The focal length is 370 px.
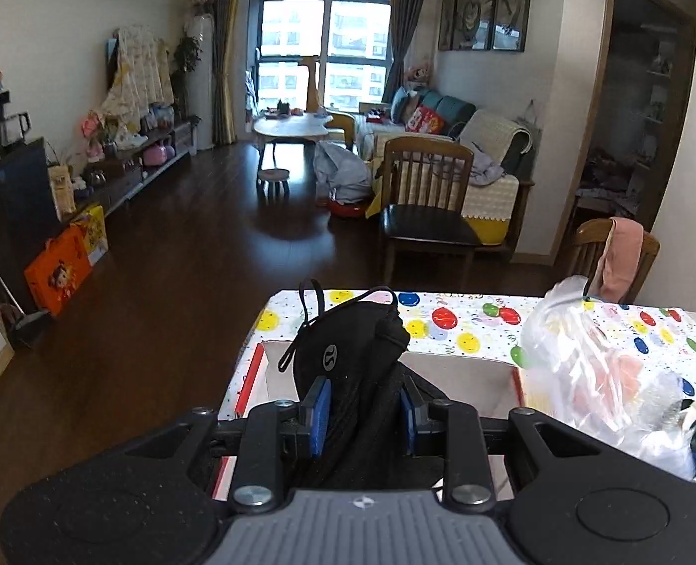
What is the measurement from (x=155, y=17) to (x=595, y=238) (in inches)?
165.18

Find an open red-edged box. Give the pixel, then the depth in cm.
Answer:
[466, 378], 38.4 cm

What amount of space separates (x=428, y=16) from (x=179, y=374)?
456.1cm

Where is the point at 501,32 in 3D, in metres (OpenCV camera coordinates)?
(1.097, -1.850, 2.110)

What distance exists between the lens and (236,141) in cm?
449.6

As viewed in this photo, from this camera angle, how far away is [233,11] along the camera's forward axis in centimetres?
346.9

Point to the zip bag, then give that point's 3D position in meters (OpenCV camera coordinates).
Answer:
[600,378], at (0.320, 0.120, 0.383)

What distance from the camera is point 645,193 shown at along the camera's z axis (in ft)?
7.25

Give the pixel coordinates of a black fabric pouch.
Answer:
[351, 363]

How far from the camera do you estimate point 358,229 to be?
8.195 feet

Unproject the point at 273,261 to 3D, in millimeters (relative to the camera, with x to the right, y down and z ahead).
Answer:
(-427, -123, 2124)

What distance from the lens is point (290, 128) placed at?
3144mm

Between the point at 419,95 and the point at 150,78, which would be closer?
the point at 150,78

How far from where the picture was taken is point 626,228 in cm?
99.7

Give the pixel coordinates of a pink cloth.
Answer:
(623, 259)

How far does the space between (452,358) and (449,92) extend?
3753 mm

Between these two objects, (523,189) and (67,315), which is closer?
(67,315)

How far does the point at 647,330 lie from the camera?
58.4 cm

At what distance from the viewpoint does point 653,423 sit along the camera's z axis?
0.39m

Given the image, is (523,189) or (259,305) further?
(523,189)

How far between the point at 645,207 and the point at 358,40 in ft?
12.51
